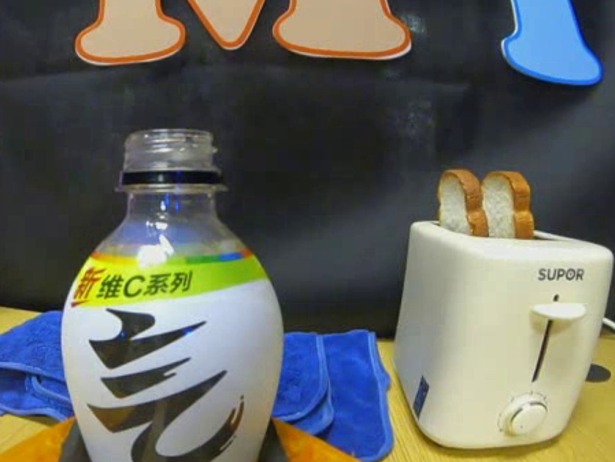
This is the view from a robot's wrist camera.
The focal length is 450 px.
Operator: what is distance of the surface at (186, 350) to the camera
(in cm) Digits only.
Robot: 9.5
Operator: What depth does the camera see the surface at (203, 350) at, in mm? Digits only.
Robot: 97
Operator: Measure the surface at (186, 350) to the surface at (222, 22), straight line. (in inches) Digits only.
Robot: 19.6
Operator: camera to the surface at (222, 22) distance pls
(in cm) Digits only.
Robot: 47.3
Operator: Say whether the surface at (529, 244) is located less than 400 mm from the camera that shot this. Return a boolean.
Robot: true
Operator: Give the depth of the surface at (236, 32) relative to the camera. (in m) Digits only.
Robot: 0.479
